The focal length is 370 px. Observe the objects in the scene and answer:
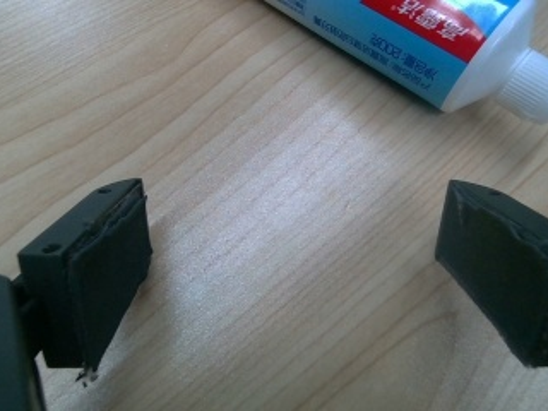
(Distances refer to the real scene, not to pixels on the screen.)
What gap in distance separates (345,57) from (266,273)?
3.42 inches

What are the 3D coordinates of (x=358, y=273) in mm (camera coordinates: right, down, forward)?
(24, 19, 107)

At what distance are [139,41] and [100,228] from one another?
3.61 inches

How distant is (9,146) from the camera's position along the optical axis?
11.5 centimetres

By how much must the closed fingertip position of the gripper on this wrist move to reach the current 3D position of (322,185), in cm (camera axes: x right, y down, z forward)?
(0.6, -0.8, 0.6)

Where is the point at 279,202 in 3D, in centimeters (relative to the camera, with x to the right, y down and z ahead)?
(0.2, -0.1, 11.4)

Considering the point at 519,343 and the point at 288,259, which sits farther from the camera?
the point at 288,259

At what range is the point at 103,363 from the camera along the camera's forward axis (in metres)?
0.093

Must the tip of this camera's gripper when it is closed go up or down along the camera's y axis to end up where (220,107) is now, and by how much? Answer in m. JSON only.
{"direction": "up", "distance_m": 0.035}

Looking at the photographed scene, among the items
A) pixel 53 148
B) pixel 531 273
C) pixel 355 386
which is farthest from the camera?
pixel 53 148

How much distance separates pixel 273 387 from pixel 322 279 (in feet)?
0.102

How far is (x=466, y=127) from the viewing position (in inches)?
5.11

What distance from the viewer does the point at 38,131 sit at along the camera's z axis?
11.8cm

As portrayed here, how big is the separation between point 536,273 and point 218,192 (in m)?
0.081

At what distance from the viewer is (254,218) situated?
0.111 m

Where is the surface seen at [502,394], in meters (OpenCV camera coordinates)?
(0.059, 0.049, 0.096)

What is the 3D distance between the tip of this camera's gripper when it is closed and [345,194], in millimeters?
15

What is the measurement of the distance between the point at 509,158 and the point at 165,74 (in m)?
0.122

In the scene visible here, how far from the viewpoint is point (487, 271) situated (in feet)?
0.258

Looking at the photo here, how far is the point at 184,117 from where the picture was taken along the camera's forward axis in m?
0.124

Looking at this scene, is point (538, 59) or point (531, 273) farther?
point (538, 59)

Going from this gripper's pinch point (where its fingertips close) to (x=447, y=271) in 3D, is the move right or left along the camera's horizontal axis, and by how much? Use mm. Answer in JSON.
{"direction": "right", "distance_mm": 40}

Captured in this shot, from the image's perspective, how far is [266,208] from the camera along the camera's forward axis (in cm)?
11.3

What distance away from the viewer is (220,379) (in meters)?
0.094

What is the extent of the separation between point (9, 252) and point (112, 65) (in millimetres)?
70

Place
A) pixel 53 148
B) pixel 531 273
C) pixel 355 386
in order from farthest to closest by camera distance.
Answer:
1. pixel 53 148
2. pixel 355 386
3. pixel 531 273

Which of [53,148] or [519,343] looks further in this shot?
[53,148]
